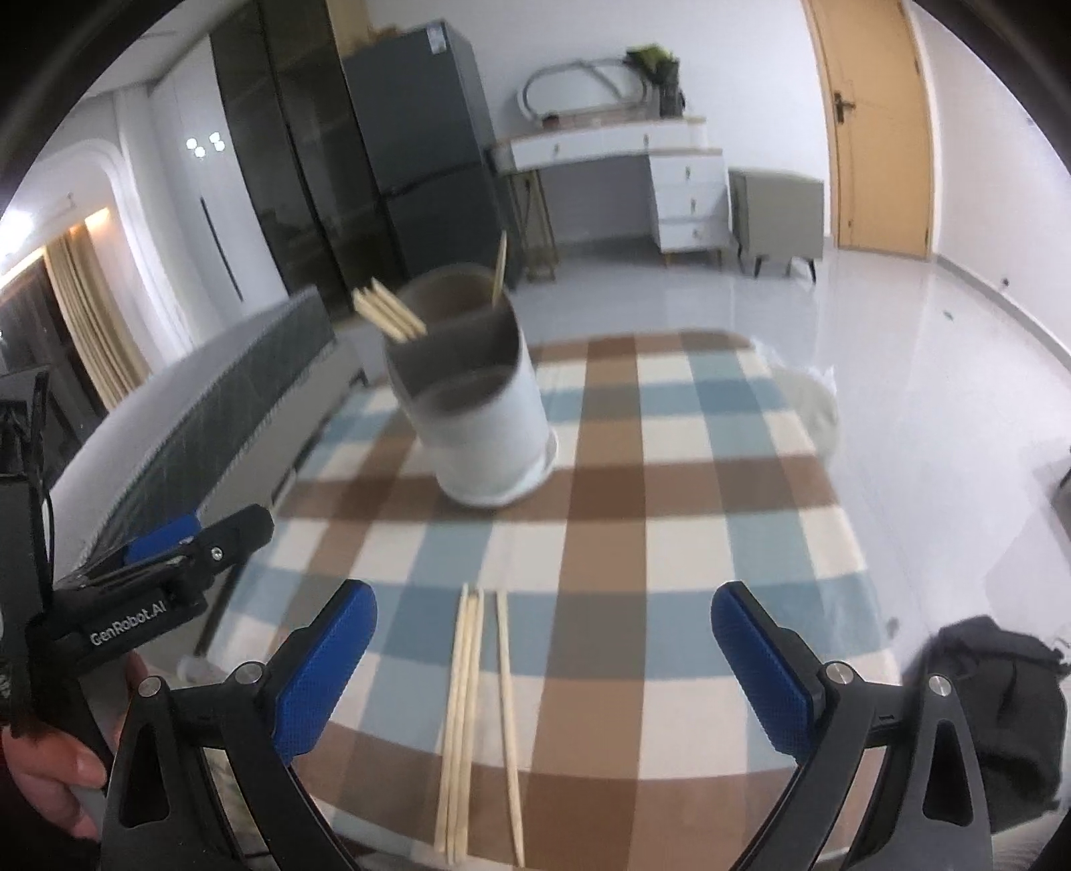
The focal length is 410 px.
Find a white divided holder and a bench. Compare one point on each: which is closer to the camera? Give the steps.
White divided holder: at (482, 416), depth ≈ 28.8 cm
Bench: at (669, 470), depth ≈ 34.7 cm
Comparison: 28.8 < 34.7
Closer: white divided holder
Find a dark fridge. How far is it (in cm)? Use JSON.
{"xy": [428, 155], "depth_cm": 132.9}
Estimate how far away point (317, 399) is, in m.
1.026
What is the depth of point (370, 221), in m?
1.633
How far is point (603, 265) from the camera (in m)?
1.880
